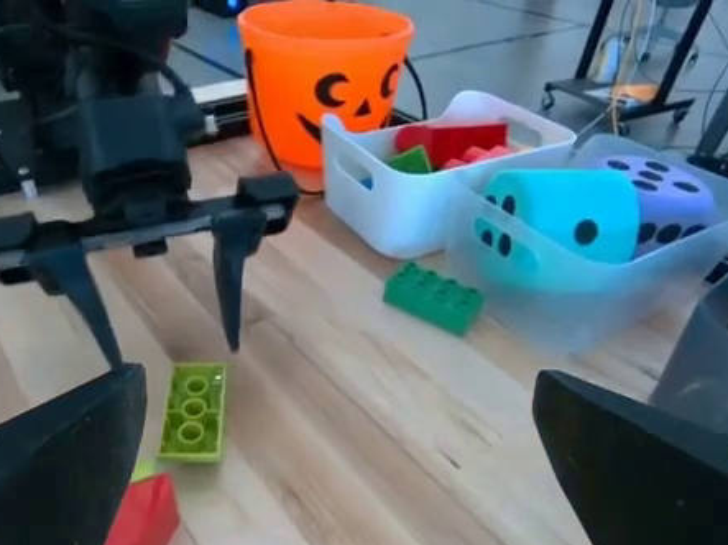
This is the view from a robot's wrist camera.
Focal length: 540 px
[request] If a vertical crop line were drawn between the purple die @ (677, 206) and the green brick @ (429, 296), which side, right or left, should you keep to retain the green brick @ (429, 296)?
[reply] Left
[request] To avoid crossing, the arm entering from the image's left edge should take which object, the green brick @ (429, 296) or the purple die @ (677, 206)?
[reply] The green brick
[request] If each object's y is its pixel distance from the top edge of the image, which is nearer zero, the purple die @ (677, 206) or the green brick @ (429, 296)?
[reply] The purple die
